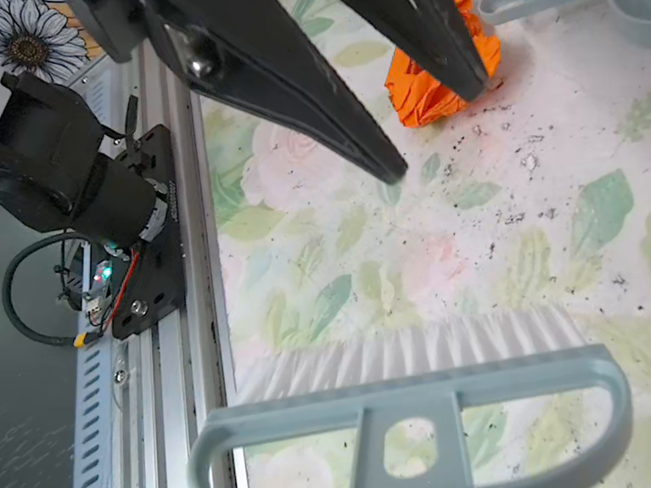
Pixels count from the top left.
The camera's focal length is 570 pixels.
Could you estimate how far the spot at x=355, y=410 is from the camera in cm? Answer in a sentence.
The camera sees the spot at x=355, y=410 at a depth of 13 cm.
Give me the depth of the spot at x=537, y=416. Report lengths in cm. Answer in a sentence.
From the lens, the spot at x=537, y=416 is about 28 cm away.
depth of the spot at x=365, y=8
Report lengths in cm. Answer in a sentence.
The depth of the spot at x=365, y=8 is 18 cm.
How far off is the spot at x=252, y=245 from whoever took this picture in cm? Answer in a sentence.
The picture puts the spot at x=252, y=245 at a depth of 45 cm.
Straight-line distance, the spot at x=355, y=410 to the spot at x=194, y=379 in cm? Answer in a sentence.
As the crow flies, the spot at x=355, y=410 to the spot at x=194, y=379 is 32 cm.
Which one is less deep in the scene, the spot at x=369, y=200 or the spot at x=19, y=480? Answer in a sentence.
Comparing the spot at x=369, y=200 with the spot at x=19, y=480, the nearer to the camera is the spot at x=369, y=200.
